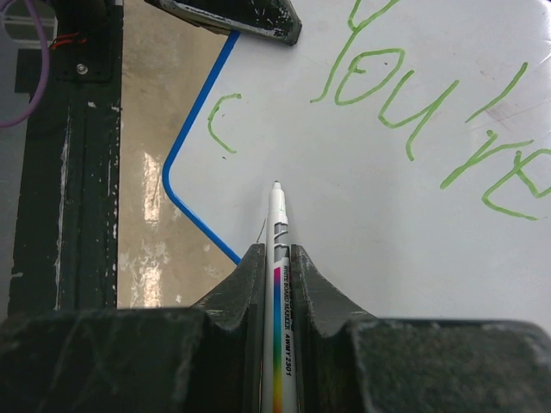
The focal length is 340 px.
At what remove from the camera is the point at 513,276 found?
16.5 centimetres

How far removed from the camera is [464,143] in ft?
0.530

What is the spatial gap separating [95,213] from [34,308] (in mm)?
123

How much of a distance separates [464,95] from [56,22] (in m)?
0.538

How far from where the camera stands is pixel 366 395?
1.23 inches

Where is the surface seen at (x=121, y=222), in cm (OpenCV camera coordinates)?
(-20.1, 1.3, 42.1)

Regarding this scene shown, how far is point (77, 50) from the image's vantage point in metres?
0.453

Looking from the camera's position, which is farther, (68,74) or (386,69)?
(68,74)

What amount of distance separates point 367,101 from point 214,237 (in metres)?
0.125

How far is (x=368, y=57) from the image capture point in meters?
0.171

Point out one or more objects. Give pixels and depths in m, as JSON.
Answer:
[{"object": "white marker", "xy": [278, 249], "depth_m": 0.136}, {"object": "board", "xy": [414, 224], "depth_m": 0.176}]

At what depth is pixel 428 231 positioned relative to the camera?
175 millimetres

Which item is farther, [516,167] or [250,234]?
[250,234]

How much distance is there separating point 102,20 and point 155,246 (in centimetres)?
32.3

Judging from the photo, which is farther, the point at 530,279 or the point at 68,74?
the point at 68,74

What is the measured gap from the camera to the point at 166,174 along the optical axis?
0.235 m

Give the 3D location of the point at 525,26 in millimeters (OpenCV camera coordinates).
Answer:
(106, -81, 147)

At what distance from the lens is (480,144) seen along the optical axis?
0.159 meters
